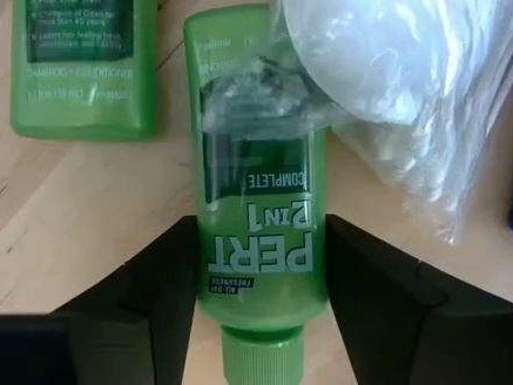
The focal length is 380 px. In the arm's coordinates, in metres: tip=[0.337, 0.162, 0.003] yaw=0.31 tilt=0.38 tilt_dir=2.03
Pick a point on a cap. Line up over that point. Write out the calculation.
Cap: pixel (261, 356)
Going straight down, the gripper lands at: (267, 237)
Error right in the image ≈ -0.002 m
Error up in the image ≈ -0.027 m
Image right, in the arm's axes = (cos(yaw), sin(yaw)) = (cos(0.31), sin(0.31)) = (0.952, 0.305)
Image up, in the arm's axes = (-sin(yaw), cos(yaw)) = (-0.305, 0.952)
Move = error right × image right + error up × image up = -0.002 × (0.952, 0.305) + (-0.027) × (-0.305, 0.952) = (0.006, -0.026) m
New position = tip + move = (0.337, 0.162) + (0.006, -0.026) = (0.343, 0.136) m
Length of the move = √(0.006² + (-0.026)²) = 0.027 m
Already lined up (within 0.02 m)? 0.027 ≥ 0.02, so no
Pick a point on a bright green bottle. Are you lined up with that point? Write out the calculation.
Bright green bottle: pixel (256, 216)
Going straight down, the gripper lands at: (267, 237)
Error right in the image ≈ -0.004 m
Error up in the image ≈ 0.008 m
Image right, in the arm's axes = (cos(yaw), sin(yaw)) = (cos(0.31), sin(0.31)) = (0.952, 0.305)
Image up, in the arm's axes = (-sin(yaw), cos(yaw)) = (-0.305, 0.952)
Move = error right × image right + error up × image up = -0.004 × (0.952, 0.305) + 0.008 × (-0.305, 0.952) = (-0.006, 0.006) m
New position = tip + move = (0.337, 0.162) + (-0.006, 0.006) = (0.331, 0.168) m
Length of the move = √((-0.006)² + 0.006²) = 0.008 m
Lined up (within 0.02 m)? 0.008 < 0.02, so yes
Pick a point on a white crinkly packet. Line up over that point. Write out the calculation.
White crinkly packet: pixel (409, 68)
Going straight down, the gripper lands at: (267, 237)
Error right in the image ≈ 0.029 m
Error up in the image ≈ 0.040 m
Image right, in the arm's axes = (cos(yaw), sin(yaw)) = (cos(0.31), sin(0.31)) = (0.952, 0.305)
Image up, in the arm's axes = (-sin(yaw), cos(yaw)) = (-0.305, 0.952)
Move = error right × image right + error up × image up = 0.029 × (0.952, 0.305) + 0.040 × (-0.305, 0.952) = (0.015, 0.047) m
New position = tip + move = (0.337, 0.162) + (0.015, 0.047) = (0.352, 0.209) m
Length of the move = √(0.015² + 0.047²) = 0.049 m
Already lined up (within 0.02 m)? 0.049 ≥ 0.02, so no
